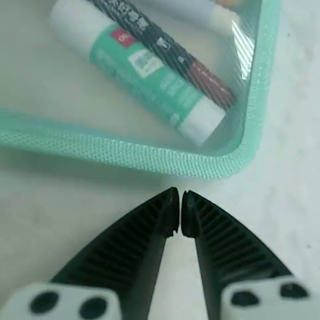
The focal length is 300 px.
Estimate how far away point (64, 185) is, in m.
0.159
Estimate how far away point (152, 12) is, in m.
0.173
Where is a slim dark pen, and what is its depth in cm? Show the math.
Pixel: (171, 57)
Edges: (157, 56), (171, 38)
Span in the image = √((171 - 157)² + (56 - 38)²) = 23 px
True span ≈ 1.3 cm
Distance = focal length · true span / span in the image = 300 · 1.3 / 23 = 17.0 cm
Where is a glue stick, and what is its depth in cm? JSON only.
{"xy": [137, 70], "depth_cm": 15.8}
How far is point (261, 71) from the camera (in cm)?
16.5
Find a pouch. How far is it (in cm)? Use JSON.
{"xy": [110, 150], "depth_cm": 14.4}
